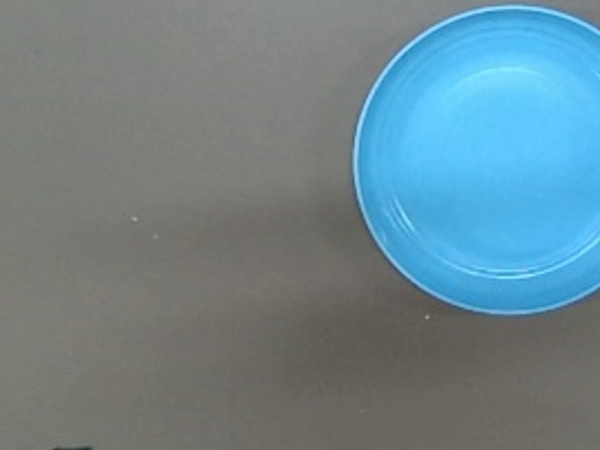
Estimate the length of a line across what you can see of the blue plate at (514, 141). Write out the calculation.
Real size: about 19.5 cm
Edges: (511, 7), (511, 312)
Size in the image = 312 - 7 = 305 px
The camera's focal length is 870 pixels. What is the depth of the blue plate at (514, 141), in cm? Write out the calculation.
Depth = focal length * real size / size in the image = 870 * 19.5 / 305 = 55.6 cm
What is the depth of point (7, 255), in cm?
57.6
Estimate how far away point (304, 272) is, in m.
0.576
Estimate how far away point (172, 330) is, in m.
0.582
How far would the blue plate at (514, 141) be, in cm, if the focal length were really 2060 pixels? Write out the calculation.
Depth = focal length * real size / size in the image = 2060 * 19.5 / 305 = 131.7 cm
